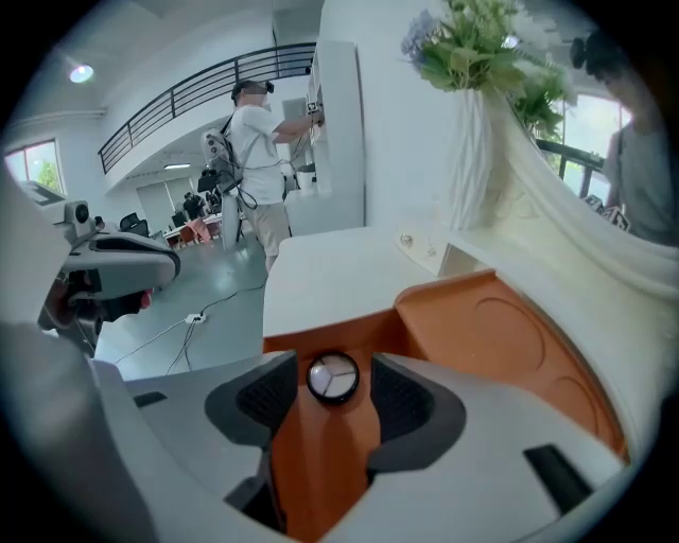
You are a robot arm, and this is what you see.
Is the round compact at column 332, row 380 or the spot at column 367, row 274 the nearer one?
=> The round compact at column 332, row 380
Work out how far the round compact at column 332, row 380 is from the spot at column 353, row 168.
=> 1.203 meters
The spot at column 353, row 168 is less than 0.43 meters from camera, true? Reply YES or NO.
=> NO
